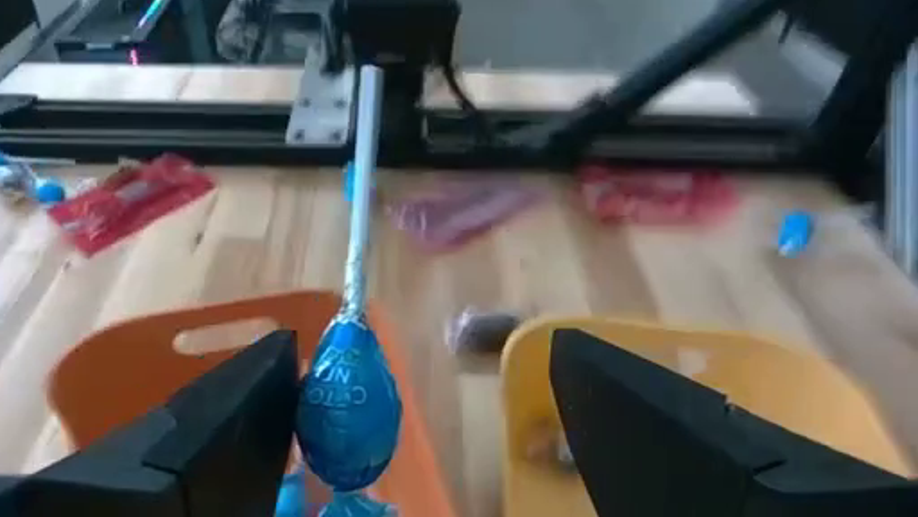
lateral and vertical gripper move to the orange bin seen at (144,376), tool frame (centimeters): left by 12.0; down by 8.8
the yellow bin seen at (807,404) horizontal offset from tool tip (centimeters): right by 17.3
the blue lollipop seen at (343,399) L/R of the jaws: left
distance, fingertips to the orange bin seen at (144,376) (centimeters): 20.1
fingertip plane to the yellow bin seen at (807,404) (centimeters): 11.5
